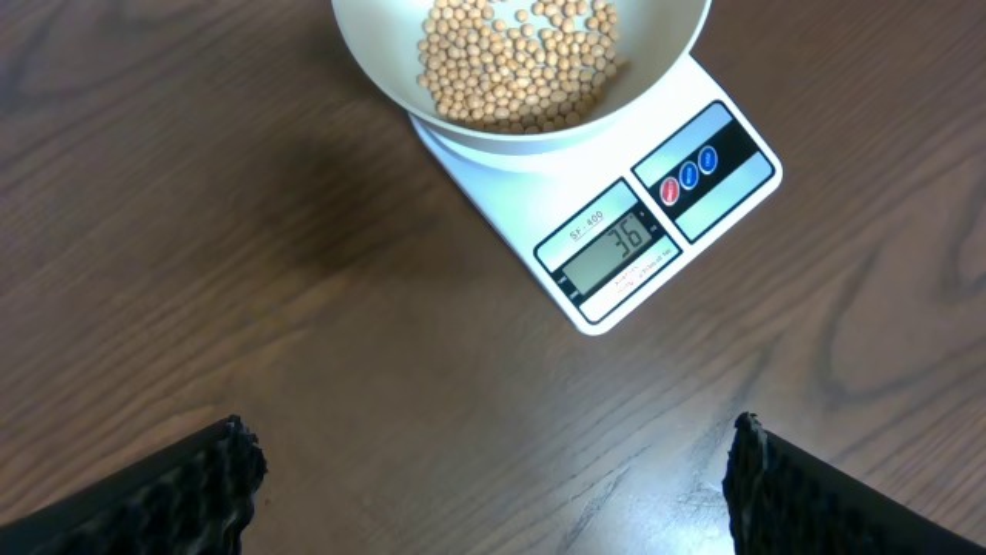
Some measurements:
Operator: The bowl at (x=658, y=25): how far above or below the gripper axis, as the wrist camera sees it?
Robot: up 76 mm
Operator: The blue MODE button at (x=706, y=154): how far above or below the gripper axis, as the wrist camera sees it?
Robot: up 9 mm
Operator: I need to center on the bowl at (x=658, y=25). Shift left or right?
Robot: right
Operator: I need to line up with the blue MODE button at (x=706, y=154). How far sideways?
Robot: right 121 mm
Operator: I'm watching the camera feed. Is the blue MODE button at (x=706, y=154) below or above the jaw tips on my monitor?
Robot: above
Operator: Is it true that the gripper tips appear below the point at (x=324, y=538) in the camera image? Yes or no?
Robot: no
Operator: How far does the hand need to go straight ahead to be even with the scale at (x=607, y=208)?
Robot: ~204 mm
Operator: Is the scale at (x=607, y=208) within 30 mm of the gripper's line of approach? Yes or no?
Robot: no
